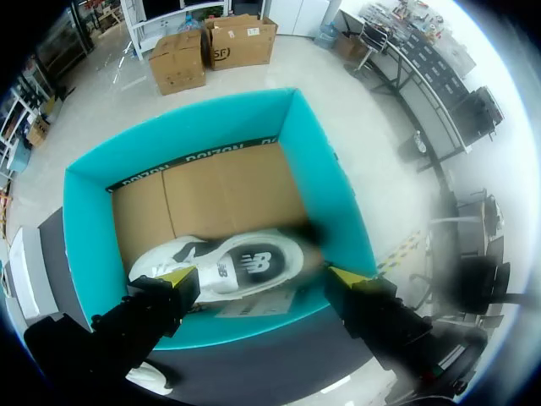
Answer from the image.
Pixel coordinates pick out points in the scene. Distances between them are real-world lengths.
Point (352, 68) lies at a distance from point (364, 189) of about 178 centimeters.
Point (305, 68) lies at a distance from point (246, 270) of about 210 centimeters.
Measured point to point, point (300, 168) and point (222, 69) are 172 centimeters apart.
Point (305, 68) sits deeper in the scene than point (161, 106), by 32 centimeters.
Looking through the camera, point (222, 69) is about 136 centimeters away.
